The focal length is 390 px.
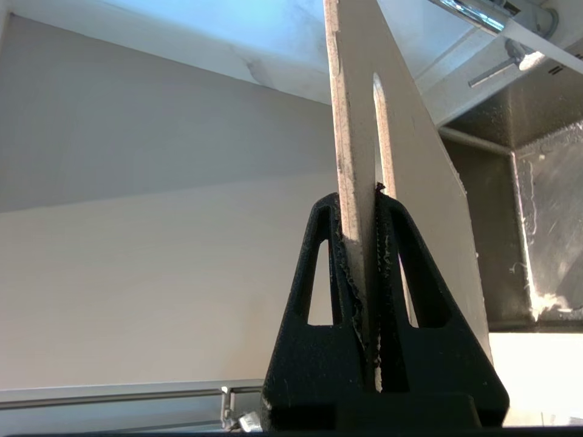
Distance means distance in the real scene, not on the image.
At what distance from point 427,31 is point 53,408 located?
0.846 m

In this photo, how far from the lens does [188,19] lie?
65.8 centimetres

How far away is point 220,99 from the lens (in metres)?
0.781

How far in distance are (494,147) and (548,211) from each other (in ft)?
0.556

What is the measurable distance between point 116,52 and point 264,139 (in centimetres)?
30.1

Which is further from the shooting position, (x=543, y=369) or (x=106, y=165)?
(x=106, y=165)

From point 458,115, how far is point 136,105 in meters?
0.584

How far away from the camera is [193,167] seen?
732 mm

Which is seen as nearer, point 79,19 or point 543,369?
point 543,369

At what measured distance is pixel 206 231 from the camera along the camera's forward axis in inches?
28.23

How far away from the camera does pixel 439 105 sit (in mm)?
751

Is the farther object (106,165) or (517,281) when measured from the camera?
(517,281)

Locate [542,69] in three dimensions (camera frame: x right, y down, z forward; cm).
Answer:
(38.9, -23.1, 58.1)

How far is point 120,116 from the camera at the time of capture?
2.288 feet

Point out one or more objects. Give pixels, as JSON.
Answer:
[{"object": "spout", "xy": [476, 15]}]

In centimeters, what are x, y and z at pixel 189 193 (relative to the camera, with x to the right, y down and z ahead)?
(-18.2, -4.4, 71.9)

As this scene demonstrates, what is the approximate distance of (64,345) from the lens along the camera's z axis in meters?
0.593

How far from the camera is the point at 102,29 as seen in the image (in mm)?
690
